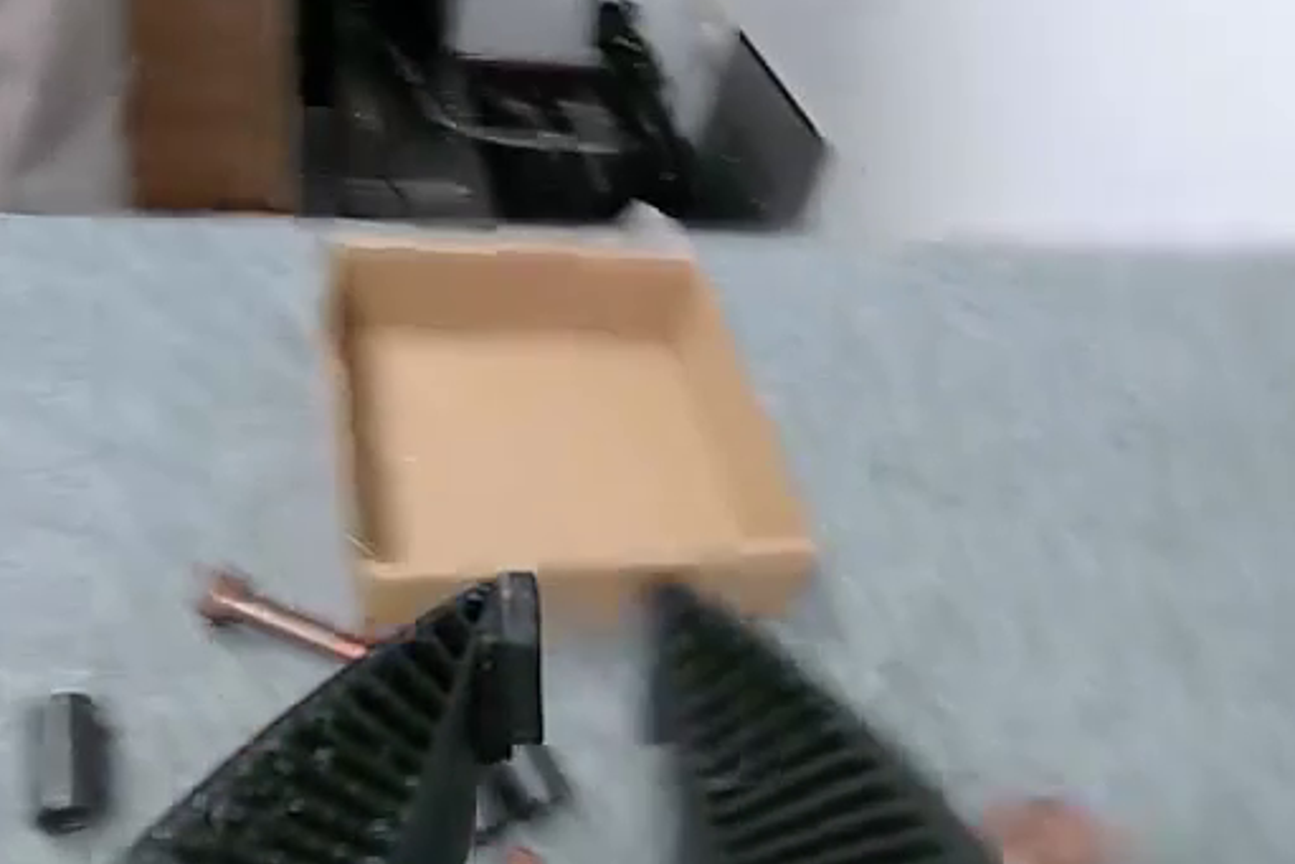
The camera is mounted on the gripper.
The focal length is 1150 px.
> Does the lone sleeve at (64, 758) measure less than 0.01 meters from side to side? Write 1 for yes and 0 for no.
0
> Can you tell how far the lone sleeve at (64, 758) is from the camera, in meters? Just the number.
0.329
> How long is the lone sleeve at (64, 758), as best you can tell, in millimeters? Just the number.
41
